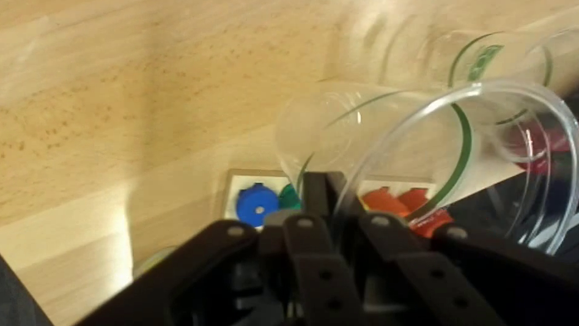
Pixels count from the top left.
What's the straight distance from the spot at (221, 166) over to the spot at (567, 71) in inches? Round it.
14 in
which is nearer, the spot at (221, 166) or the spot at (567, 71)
The spot at (221, 166)
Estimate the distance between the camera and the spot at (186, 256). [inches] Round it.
4 in
